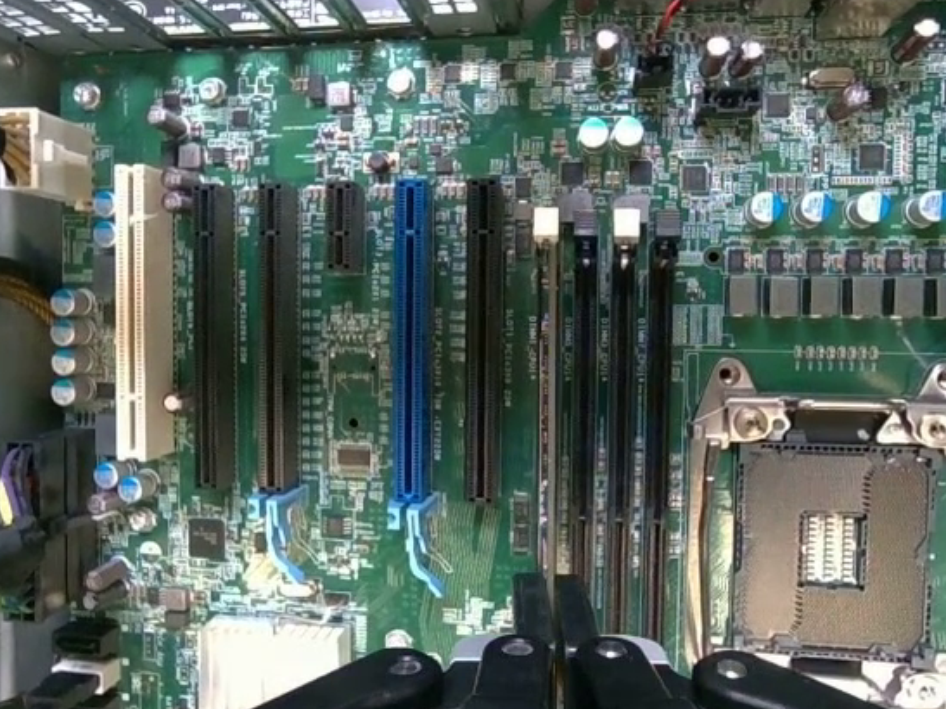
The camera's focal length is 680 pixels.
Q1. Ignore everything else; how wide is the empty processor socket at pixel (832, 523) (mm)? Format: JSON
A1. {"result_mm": 48}

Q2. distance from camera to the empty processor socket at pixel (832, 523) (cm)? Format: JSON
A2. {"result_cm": 18.4}

